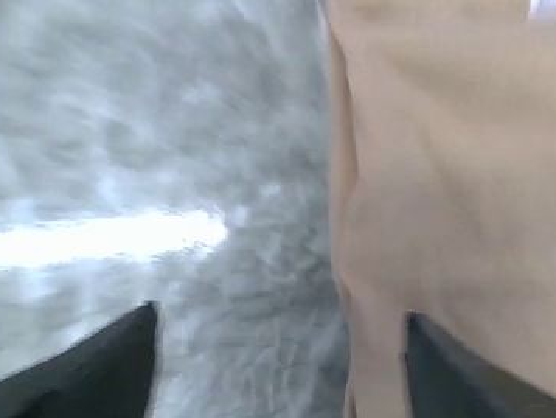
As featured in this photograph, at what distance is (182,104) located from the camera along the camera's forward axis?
0.752 feet

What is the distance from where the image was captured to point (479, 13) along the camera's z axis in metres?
0.23

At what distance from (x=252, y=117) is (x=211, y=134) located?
1.6 cm

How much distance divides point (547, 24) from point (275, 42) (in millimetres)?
95

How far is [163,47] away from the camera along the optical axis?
230 millimetres

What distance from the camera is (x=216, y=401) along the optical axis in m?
0.22

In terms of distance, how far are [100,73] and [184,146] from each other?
40 millimetres

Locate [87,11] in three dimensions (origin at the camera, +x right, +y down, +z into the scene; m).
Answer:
(-0.069, -0.072, 0.230)

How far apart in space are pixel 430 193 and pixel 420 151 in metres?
0.01

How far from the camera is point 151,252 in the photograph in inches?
8.91

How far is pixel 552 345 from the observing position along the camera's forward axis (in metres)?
0.21

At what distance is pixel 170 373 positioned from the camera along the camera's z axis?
22.4cm

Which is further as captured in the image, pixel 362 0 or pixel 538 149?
pixel 362 0

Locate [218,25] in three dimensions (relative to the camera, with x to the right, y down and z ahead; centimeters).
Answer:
(-2.2, -6.8, 23.1)

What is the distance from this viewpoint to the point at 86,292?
225 millimetres

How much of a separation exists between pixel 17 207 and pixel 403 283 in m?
0.14

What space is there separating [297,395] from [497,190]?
0.10 m

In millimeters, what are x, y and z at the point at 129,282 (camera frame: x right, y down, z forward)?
(-55, 27, 226)

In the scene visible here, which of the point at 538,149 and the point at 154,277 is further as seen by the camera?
the point at 154,277

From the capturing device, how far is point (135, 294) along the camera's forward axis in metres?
0.23

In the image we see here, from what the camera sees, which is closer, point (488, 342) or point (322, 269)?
point (488, 342)
